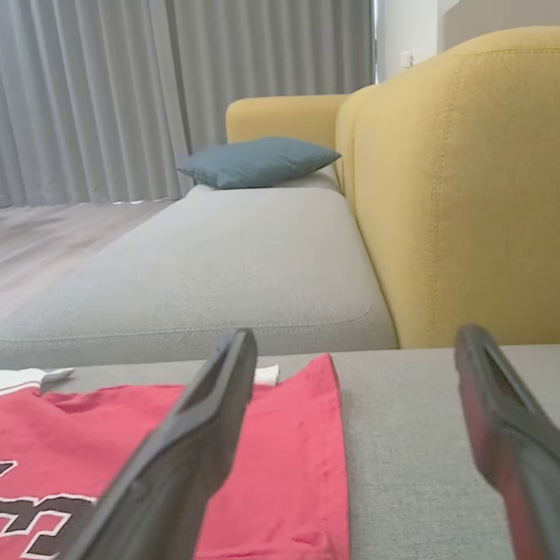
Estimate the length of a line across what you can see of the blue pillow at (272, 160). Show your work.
Actual size ≈ 53.7 cm
Opposite edges: (188, 175), (332, 150)
Apparent size = √((332 − 188)² + (175 − 150)²) = 146 px
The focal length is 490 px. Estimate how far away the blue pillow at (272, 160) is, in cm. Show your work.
Depth = focal length × actual size ÷ apparent size = 490 × 53.7 ÷ 146 = 180.2 cm
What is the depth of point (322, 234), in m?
1.012
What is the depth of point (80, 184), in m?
3.610
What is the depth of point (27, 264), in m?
2.169
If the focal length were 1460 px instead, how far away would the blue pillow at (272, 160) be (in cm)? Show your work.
Depth = focal length × actual size ÷ apparent size = 1460 × 53.7 ÷ 146 = 537.0 cm
